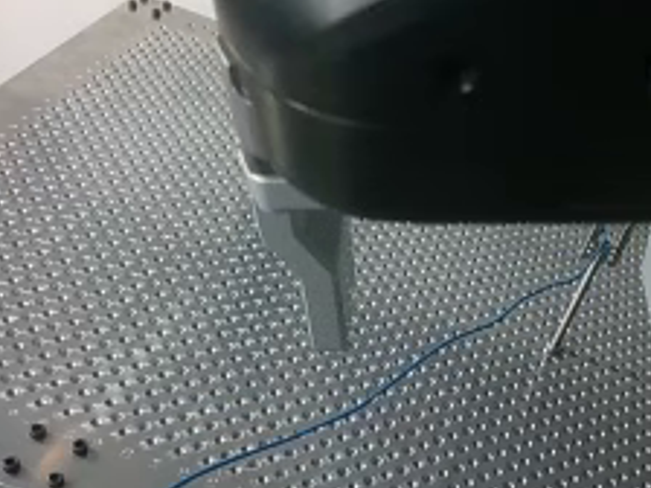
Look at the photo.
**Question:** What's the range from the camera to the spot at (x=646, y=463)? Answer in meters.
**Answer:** Roughly 0.687 meters.

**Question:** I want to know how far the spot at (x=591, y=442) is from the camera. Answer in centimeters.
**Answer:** The spot at (x=591, y=442) sits about 69.5 centimeters away.

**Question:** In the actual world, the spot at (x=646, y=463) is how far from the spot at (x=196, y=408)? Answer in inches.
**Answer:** Around 14.2 inches, point to point.

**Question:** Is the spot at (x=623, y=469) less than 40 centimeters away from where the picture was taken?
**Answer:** no

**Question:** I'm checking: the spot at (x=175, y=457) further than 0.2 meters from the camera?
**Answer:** yes

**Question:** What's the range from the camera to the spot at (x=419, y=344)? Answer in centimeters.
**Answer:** The spot at (x=419, y=344) sits about 75.0 centimeters away.

